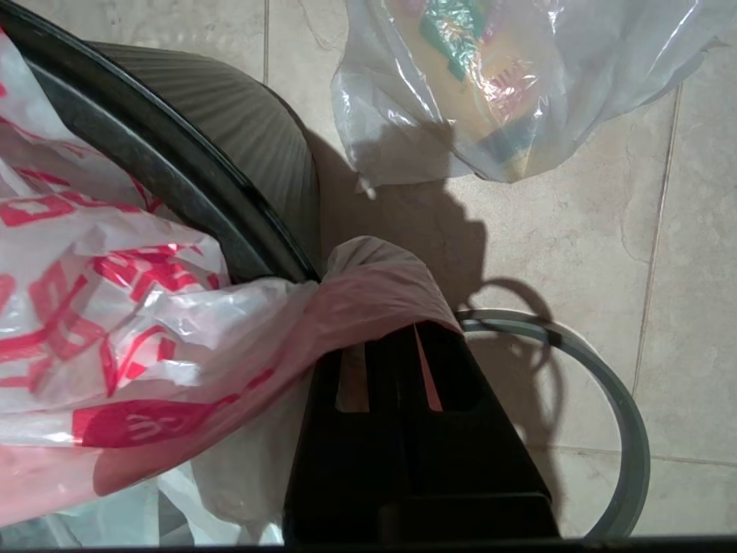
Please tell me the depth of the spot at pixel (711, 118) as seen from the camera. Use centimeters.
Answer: approximately 36.8 centimeters
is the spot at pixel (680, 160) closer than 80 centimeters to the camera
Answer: yes
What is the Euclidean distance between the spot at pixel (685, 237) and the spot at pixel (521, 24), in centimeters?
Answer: approximately 20.8 centimeters
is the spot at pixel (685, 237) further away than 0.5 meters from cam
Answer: no
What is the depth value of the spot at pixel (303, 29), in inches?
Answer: approximately 14.3 inches
